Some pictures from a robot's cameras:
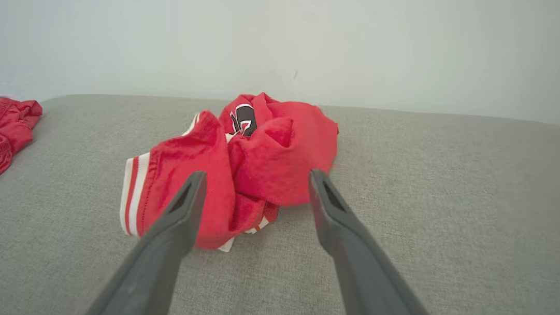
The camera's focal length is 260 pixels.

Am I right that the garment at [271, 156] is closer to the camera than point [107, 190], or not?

yes

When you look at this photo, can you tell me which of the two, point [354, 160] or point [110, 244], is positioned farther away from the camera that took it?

point [354, 160]

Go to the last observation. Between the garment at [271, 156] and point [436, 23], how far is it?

46.4 centimeters

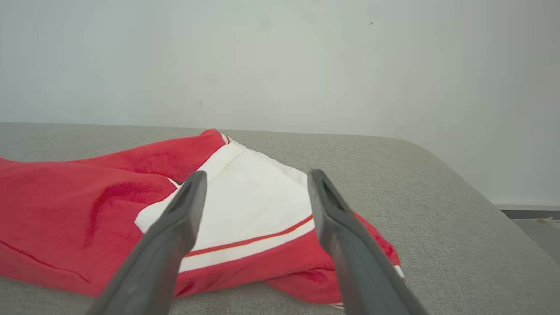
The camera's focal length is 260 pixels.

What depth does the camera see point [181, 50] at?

56.1 centimeters

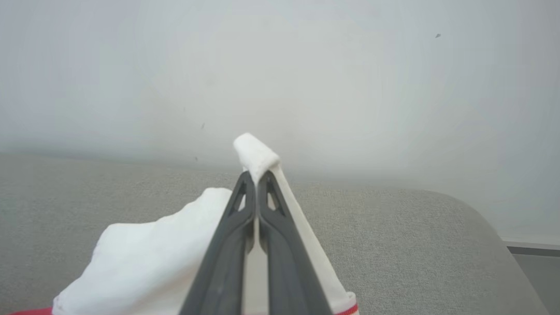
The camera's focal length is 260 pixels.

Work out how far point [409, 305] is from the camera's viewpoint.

26.0 centimeters

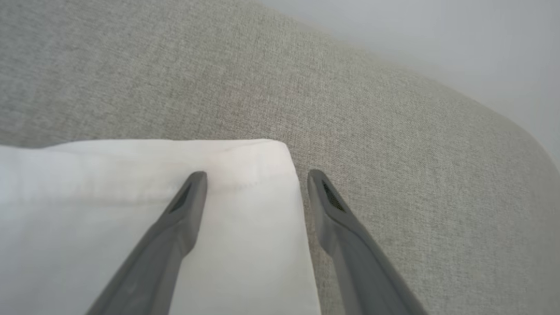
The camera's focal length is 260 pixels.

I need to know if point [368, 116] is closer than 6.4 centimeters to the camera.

no

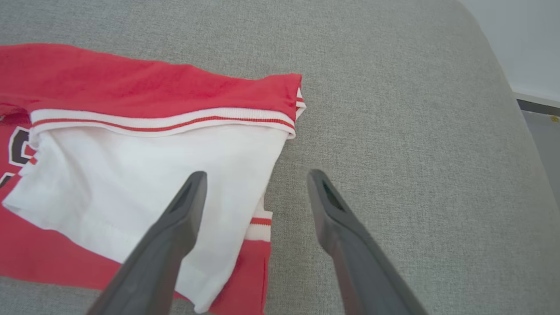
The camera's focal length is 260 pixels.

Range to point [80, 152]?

14.0 centimeters

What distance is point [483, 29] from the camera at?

56.0 centimeters

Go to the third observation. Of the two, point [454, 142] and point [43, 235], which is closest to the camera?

point [43, 235]

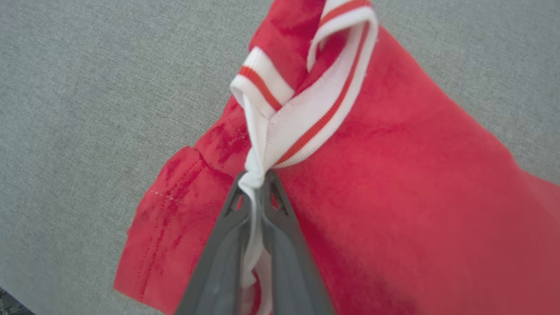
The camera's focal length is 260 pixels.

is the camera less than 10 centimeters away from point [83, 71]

no

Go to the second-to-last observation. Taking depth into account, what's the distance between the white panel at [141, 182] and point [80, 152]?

4.0 centimeters

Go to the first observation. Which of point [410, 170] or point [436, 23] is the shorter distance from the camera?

point [410, 170]

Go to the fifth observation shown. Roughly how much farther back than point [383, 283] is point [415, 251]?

11.9 centimeters

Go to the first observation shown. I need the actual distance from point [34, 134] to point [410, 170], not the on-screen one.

56.2 centimeters

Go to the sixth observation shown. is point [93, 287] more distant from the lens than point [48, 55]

no

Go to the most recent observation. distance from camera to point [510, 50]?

17.4 centimeters

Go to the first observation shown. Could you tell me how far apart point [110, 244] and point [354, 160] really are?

27.0 centimeters

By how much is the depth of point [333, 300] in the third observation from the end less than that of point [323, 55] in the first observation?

43.7 centimeters

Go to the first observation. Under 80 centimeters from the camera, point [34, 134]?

yes

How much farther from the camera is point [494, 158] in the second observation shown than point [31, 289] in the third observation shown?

49.1 centimeters

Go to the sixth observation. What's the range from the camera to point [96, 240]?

15.3 centimeters

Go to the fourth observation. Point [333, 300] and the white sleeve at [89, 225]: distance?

9.6 centimeters

